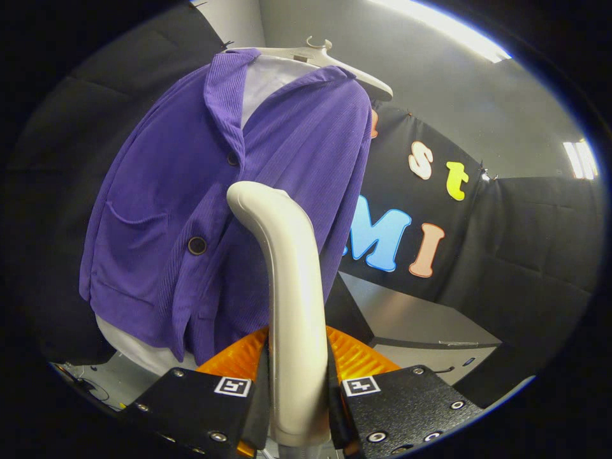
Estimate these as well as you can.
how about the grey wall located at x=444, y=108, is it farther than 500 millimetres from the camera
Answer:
Yes.
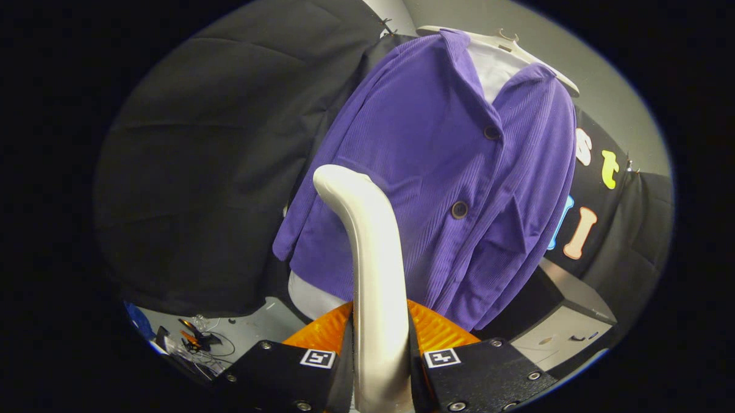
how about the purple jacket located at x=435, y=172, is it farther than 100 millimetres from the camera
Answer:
Yes.
